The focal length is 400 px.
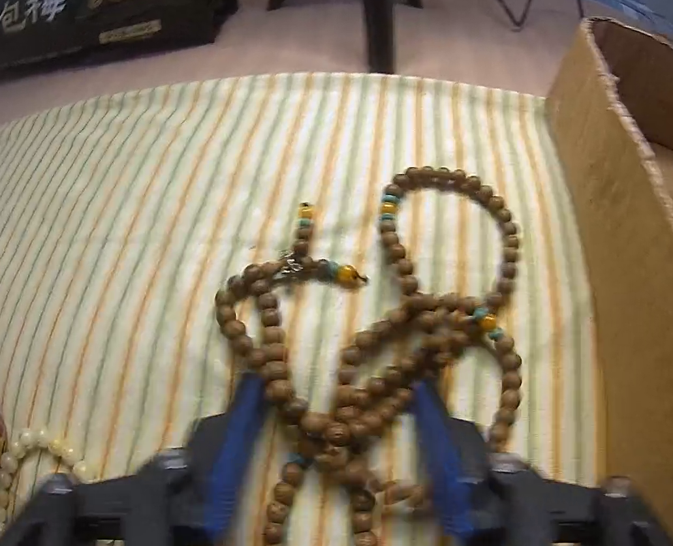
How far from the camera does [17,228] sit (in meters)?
0.148

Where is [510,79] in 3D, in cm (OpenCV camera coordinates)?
(10.4, -11.5, 20.4)

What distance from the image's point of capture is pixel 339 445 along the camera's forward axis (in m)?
0.106

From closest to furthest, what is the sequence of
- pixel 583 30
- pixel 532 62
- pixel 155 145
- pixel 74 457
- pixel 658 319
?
pixel 658 319
pixel 74 457
pixel 583 30
pixel 155 145
pixel 532 62

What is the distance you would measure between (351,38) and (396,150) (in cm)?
11.5

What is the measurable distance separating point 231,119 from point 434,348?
0.136 metres

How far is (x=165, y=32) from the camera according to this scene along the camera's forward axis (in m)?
0.210

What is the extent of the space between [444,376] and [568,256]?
0.239 ft

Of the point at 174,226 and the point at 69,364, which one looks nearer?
the point at 69,364

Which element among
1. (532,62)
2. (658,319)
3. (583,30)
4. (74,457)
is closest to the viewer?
(658,319)

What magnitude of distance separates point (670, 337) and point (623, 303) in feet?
0.102

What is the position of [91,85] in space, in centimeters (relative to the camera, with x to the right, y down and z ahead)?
(-15.8, -12.3, 20.4)

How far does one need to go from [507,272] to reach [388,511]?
90 mm

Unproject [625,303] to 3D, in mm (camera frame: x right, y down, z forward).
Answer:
(91, 9, 103)

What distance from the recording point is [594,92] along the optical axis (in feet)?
0.370

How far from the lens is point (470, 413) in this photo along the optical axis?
0.113 metres

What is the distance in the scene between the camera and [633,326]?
9.6 centimetres

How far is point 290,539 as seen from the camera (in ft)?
0.315

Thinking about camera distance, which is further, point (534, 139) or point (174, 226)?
point (534, 139)

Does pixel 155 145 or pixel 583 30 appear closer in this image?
pixel 583 30

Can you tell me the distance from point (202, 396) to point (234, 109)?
0.133 metres

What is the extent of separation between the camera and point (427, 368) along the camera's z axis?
11.9 centimetres

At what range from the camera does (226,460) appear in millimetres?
79
